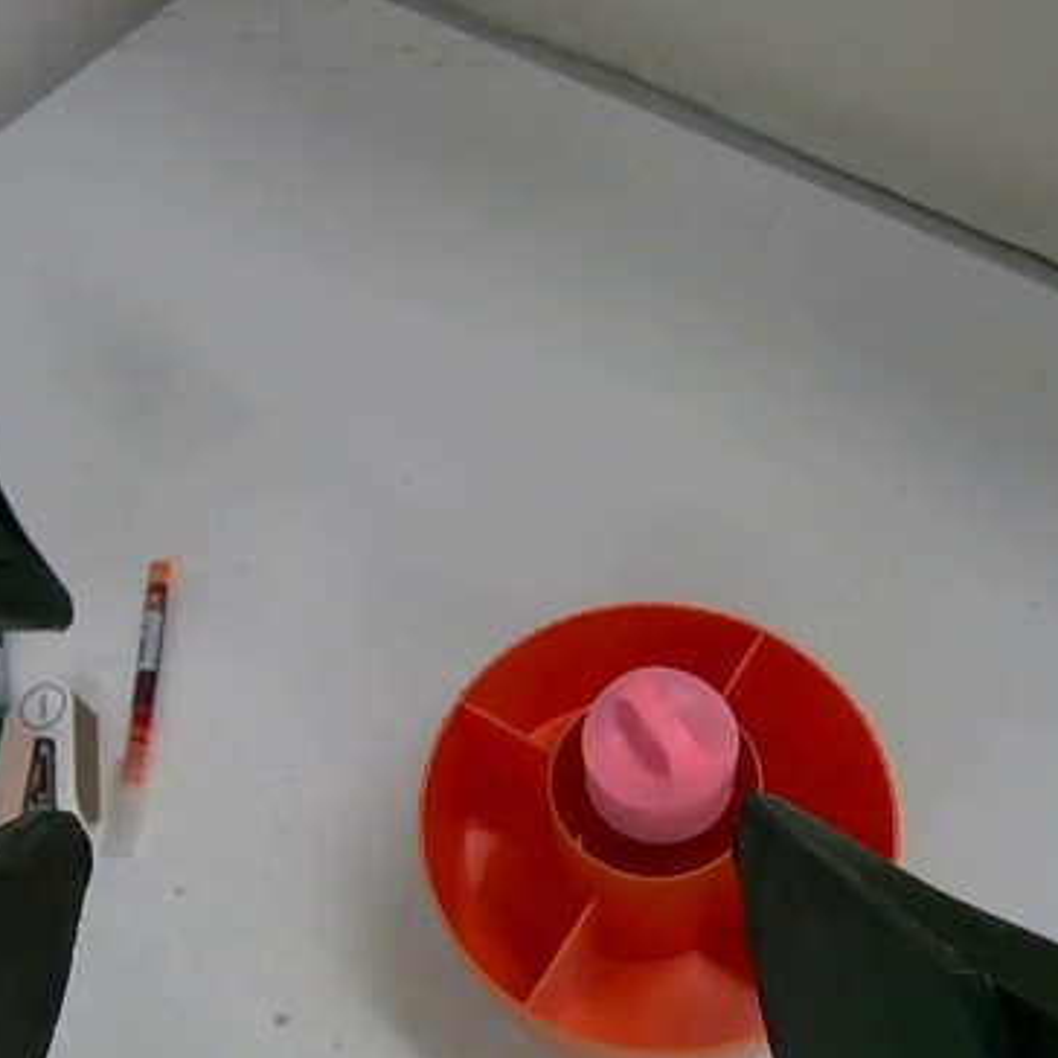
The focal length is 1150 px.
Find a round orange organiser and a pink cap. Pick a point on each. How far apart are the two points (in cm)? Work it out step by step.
Round orange organiser: pixel (600, 925), depth ≈ 36.0 cm
Pink cap: pixel (658, 728), depth ≈ 29.9 cm
Offset in the image plane ≈ 6.5 cm
Depth offset = 36.0 − 29.9 = 6.1 cm
Total distance = √(offset in the image plane² + depth offset²) = √(6.5² + 6.1²) = 8.9 cm
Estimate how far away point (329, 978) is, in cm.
44.0
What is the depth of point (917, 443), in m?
0.516
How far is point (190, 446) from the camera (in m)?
0.570
